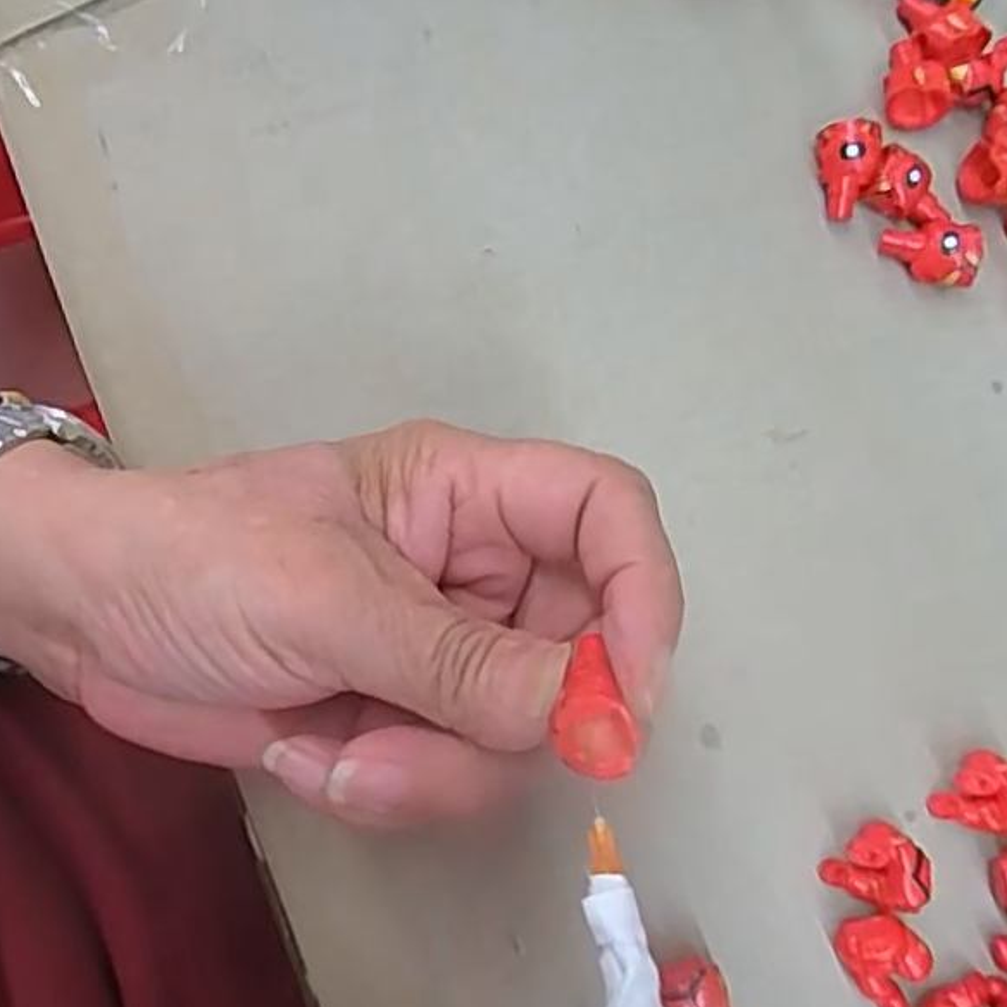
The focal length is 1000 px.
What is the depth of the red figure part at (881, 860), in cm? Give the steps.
Edges: (824, 859), (922, 910)
Actual size ≈ 2.7 cm
Size in the image = √((922 − 824)² + (910 − 859)²) = 110 px
Distance = focal length × actual size ÷ size in the image = 1000 × 2.7 ÷ 110 = 24.5 cm
